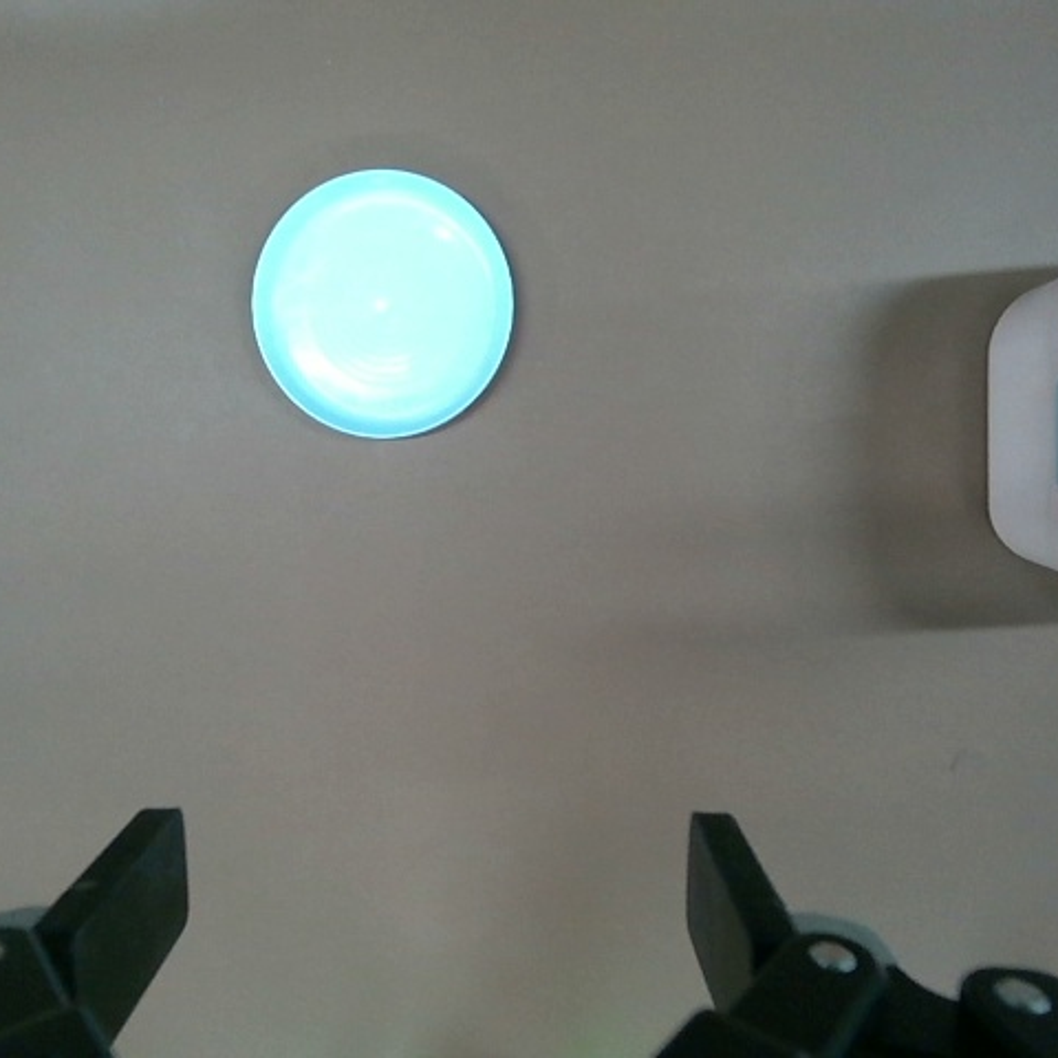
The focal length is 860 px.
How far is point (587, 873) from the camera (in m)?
0.668
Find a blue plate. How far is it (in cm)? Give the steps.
Pixel: (382, 285)
Opposite edges: (382, 170), (382, 437)
Size in the image = 437 - 170 = 267 px
Real size ~ 18.6 cm
Depth = focal length * real size / size in the image = 860 * 18.6 / 267 = 59.9 cm
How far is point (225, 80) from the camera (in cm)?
60.4
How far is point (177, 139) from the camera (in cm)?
61.0
